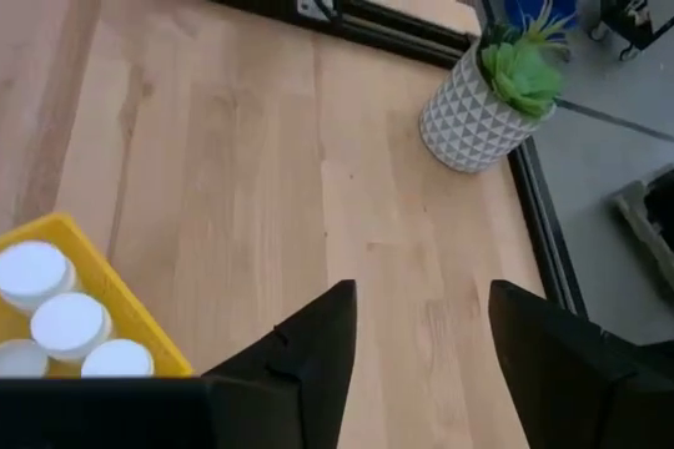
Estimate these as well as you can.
Which direction along the image's vertical axis must the gripper shift to point at the yellow basket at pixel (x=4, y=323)?
down

Is the yellow basket left or right of the robot hand?
left

If the hand keeps moving straight where it points, how far until the fingertips are level with the yellow basket? In cm, please.
14.1 cm

The bottle at pixel (x=33, y=273) within 60 cm of the fingers' ends?
yes

